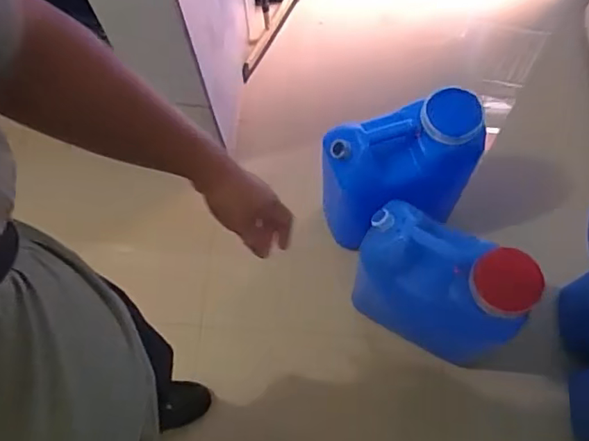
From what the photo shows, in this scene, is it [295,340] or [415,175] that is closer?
[415,175]

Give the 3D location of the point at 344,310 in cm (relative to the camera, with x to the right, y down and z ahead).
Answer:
(13.2, 23.7, 143.6)

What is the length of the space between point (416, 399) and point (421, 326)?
315 mm

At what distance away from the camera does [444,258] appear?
98.3 cm

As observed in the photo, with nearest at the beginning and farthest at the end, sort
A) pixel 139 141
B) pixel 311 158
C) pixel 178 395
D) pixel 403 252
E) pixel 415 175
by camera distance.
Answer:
pixel 139 141, pixel 403 252, pixel 415 175, pixel 178 395, pixel 311 158

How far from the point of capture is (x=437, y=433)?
1375 mm

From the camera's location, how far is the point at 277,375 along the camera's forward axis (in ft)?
4.408

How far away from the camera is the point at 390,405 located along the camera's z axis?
4.662 feet

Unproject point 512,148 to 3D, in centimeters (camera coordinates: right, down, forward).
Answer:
(66.3, -21.8, 165.8)

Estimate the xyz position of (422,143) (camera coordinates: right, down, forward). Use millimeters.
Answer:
(259, -156, 1106)

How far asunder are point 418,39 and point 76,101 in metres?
1.855

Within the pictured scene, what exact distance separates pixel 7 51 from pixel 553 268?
1270mm

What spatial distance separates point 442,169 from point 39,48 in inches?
35.23

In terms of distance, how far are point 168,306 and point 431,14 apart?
1414 mm

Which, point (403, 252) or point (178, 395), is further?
point (178, 395)

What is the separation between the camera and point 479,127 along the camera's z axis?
3.520 ft

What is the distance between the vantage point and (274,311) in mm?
1450

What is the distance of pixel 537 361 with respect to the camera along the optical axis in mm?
1326

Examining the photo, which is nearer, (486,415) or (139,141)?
(139,141)

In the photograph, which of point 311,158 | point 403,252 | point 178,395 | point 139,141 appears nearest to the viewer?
point 139,141

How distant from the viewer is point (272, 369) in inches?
53.20

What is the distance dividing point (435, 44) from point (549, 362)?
125.6 cm

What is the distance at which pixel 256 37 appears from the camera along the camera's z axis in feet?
5.590
